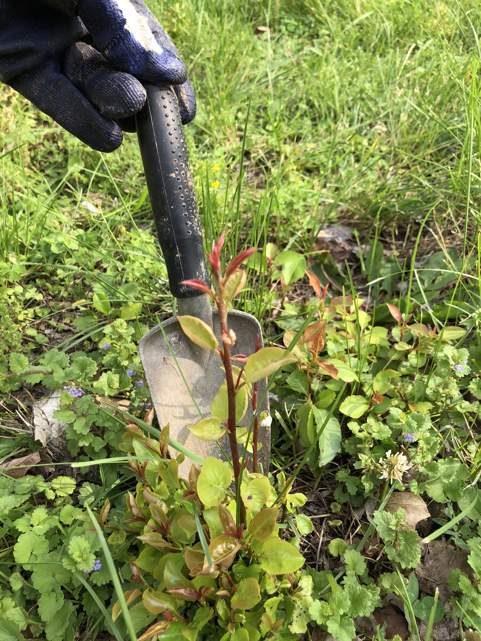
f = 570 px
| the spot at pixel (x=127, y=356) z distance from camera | 0.41 meters |
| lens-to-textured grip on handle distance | 0.35 meters |
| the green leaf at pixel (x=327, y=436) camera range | 0.37 meters |
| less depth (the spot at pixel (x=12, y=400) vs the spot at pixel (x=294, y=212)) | the spot at pixel (x=12, y=400) |
